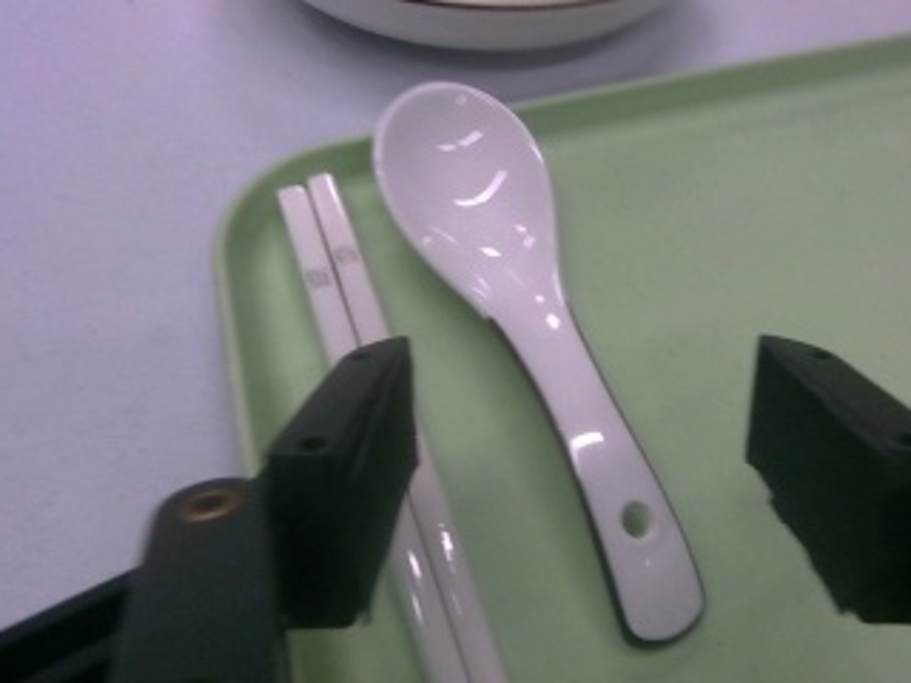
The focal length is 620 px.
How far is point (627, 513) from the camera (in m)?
0.125
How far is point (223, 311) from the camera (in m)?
0.128
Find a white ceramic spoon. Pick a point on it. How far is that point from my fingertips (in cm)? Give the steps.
Where the fingertips would meet: at (577, 382), depth ≈ 11.4 cm
White ceramic spoon: at (519, 286), depth ≈ 14.4 cm
Forward = object depth − fingertip depth = 14.4 − 11.4 = 3.0 cm
Right of the fingertips ≈ -1.1 cm
Down from the fingertips ≈ -2.0 cm
Distance = √(forward² + right² + down²) = √(3.0² + (-1.1)² + (-2.0)²) = 3.8 cm
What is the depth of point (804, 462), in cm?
8.4
